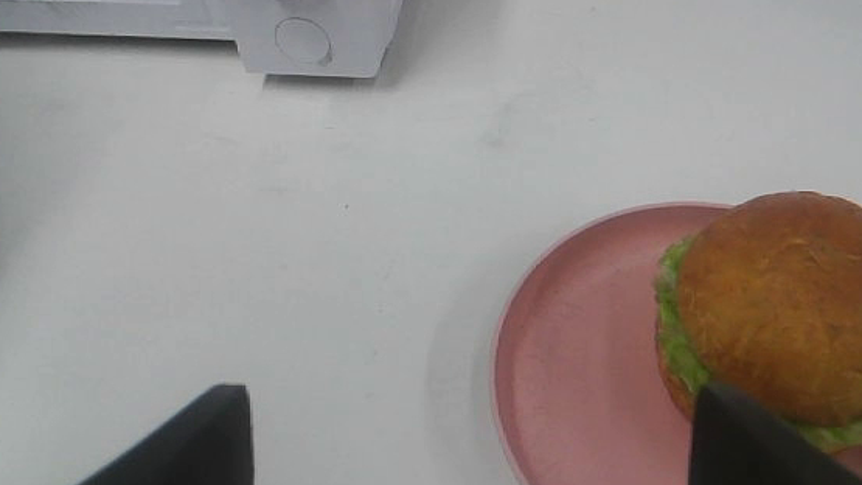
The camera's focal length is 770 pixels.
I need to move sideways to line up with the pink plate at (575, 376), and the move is 5.5 centimeters right.
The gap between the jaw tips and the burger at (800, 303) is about 22.9 centimeters.
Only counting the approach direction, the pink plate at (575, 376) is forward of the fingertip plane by 23.3 centimeters.
